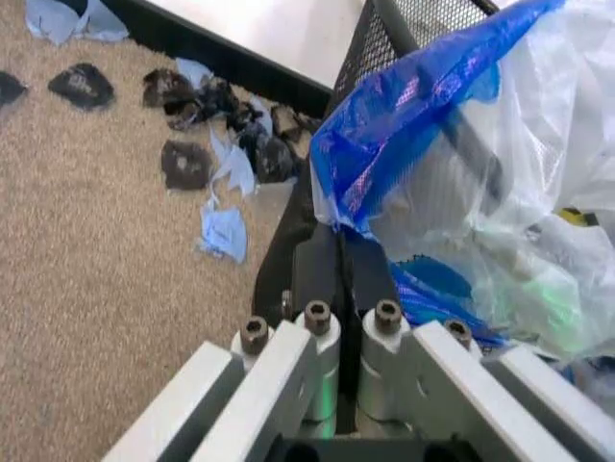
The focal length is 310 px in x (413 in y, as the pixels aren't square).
Q1. Range to the point at (73, 232)?
a) 0.303 m
b) 0.144 m
A1. a) 0.303 m

Q2. What distance separates the point at (57, 80) from the camera?
a) 0.071 m
b) 0.122 m
c) 0.363 m
d) 0.210 m
A2. c) 0.363 m

Q3. Compared with the point at (24, 192), is the point at (320, 327) closer to the camera?
a) Yes
b) No
A3. a) Yes

